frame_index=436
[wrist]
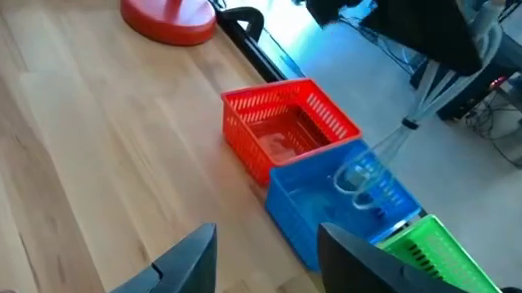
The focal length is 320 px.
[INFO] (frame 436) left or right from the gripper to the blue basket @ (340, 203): right
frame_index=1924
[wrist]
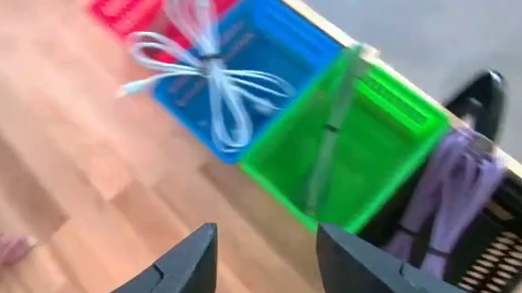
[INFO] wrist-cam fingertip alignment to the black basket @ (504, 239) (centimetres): 20.8 right and 8.4 down
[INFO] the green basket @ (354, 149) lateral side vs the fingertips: right
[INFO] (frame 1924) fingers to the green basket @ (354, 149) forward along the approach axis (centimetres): 22.6
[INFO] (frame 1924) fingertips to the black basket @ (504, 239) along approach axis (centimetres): 13.7
